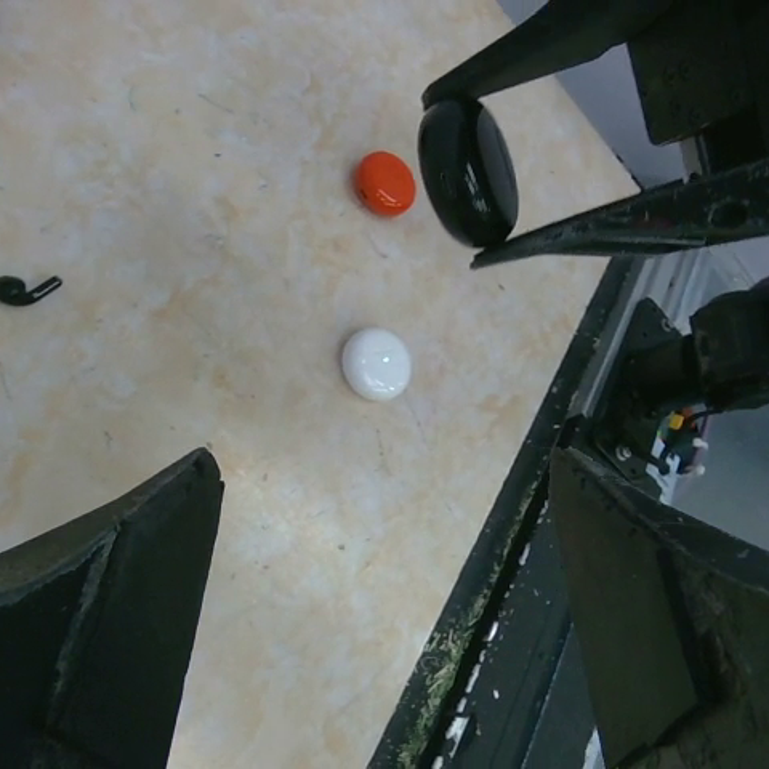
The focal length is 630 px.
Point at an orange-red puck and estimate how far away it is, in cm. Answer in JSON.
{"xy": [383, 180], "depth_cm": 45.5}
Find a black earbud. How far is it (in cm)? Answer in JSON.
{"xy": [10, 292], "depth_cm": 30.9}
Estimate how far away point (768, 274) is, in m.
0.778
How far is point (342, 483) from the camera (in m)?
0.395
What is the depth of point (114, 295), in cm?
34.4
